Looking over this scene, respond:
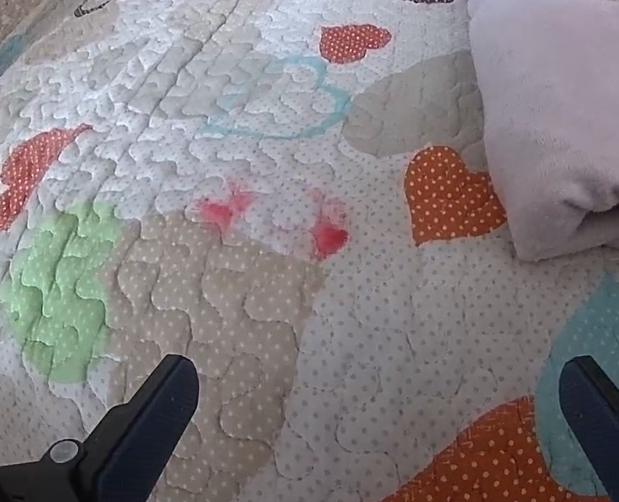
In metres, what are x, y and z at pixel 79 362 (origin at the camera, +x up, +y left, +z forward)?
(-0.049, 0.103, 0.165)

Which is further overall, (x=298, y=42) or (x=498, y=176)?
(x=298, y=42)

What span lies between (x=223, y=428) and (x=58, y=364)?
3.38 inches

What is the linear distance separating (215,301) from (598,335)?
15.6cm

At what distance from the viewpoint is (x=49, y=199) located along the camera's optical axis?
0.713 feet

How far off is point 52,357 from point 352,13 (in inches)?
12.67

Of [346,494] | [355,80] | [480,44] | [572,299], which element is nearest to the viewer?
[346,494]

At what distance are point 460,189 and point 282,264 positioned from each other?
91 mm

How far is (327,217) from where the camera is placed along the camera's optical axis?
194mm

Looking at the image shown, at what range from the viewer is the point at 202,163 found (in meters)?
0.23

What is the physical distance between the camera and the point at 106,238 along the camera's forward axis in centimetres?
20.0

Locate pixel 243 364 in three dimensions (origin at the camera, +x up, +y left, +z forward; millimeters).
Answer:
(-43, 26, 158)

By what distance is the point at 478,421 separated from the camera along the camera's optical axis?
0.13 metres

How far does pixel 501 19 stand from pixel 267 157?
0.16 meters

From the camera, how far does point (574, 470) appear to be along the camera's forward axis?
116mm

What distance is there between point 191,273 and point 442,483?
5.13 inches

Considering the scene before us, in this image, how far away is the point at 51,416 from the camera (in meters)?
0.15

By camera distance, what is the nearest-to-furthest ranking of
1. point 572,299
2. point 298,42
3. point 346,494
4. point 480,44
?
1. point 346,494
2. point 572,299
3. point 480,44
4. point 298,42

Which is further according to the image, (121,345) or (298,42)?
(298,42)

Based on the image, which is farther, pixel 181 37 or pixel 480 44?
pixel 181 37

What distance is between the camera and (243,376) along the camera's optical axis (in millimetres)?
156

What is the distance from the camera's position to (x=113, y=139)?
0.25 metres

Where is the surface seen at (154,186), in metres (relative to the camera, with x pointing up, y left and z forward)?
(0.034, 0.084, 0.219)
